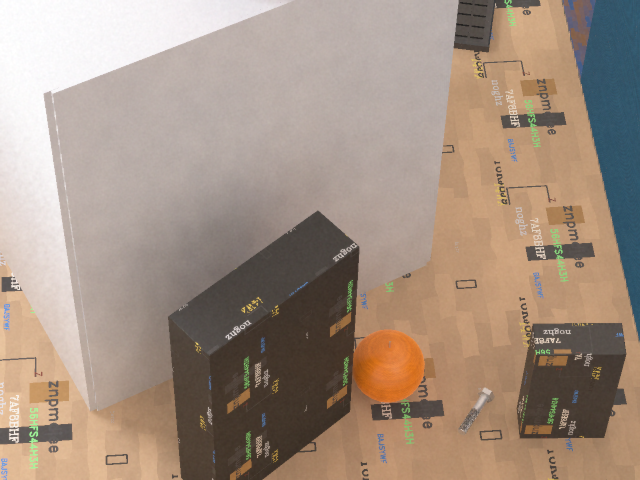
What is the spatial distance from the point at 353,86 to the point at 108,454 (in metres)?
0.48

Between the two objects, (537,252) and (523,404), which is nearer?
(523,404)

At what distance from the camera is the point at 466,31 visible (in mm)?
2357

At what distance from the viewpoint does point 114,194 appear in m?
1.77

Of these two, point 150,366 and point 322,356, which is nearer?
point 322,356

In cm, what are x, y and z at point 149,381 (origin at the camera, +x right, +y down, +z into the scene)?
(-18.4, 15.3, 204.1)

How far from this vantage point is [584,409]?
1976 mm

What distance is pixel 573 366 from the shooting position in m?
1.91

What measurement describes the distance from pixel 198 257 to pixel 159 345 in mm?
134

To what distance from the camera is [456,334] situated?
2.10 metres

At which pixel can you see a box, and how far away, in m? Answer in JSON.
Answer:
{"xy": [570, 379], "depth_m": 1.930}

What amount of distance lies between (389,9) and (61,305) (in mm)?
466

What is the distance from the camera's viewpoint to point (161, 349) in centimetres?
200.7

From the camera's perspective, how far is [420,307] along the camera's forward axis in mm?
2123

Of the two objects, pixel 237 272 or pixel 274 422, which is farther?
pixel 274 422

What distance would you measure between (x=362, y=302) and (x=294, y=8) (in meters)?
0.51

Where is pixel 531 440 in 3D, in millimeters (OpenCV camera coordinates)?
(226, 214, 2020)

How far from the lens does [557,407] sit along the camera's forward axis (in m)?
1.97
